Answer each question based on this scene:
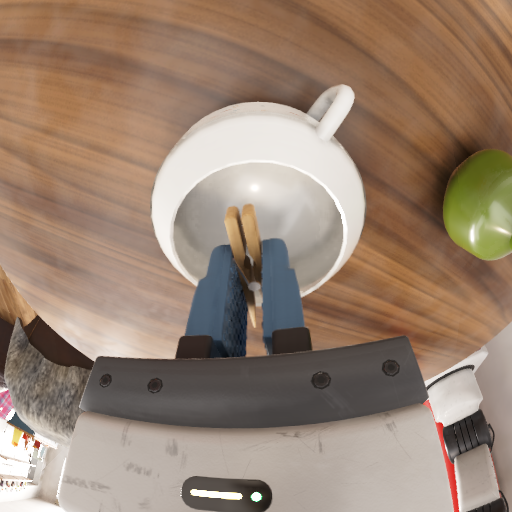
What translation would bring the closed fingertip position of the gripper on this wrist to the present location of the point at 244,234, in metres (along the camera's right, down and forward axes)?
(-0.004, -0.017, -0.013)

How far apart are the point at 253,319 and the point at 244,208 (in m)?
0.07

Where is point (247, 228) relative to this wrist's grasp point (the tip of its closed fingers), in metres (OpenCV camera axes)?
(-0.003, -0.019, -0.026)

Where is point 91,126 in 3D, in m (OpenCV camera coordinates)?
(-0.143, -0.113, 0.179)

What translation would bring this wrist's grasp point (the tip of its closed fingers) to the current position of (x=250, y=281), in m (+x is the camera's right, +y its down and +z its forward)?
(-0.002, 0.004, -0.008)

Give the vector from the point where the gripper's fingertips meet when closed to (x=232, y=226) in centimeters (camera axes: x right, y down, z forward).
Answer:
(-0.9, -2.0, -2.6)

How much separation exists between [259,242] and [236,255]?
0.01m

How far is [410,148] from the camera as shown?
7.54 inches

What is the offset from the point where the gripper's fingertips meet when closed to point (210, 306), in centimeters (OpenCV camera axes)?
(-1.5, 1.0, -4.1)

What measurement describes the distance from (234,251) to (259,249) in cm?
1.1

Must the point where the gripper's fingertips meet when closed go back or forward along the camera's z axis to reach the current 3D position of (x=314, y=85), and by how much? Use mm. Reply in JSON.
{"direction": "forward", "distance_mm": 35}

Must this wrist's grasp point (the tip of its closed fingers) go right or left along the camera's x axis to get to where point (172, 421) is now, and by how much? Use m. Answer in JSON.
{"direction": "left", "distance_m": 0.019}

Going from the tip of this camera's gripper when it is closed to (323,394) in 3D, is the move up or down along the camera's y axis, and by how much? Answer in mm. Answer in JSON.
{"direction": "down", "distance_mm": 24}

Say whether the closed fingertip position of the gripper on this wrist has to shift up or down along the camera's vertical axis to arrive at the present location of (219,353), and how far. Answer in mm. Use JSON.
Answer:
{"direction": "down", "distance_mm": 25}

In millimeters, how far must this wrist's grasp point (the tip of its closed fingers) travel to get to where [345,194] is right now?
63

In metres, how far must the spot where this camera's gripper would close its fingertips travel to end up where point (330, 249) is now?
0.09

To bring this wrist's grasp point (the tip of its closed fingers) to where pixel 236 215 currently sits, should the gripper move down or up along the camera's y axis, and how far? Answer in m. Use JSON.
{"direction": "up", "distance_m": 0.024}

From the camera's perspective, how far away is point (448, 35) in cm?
12.1

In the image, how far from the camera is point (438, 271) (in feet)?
0.93

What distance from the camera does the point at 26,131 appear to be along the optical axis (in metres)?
0.17
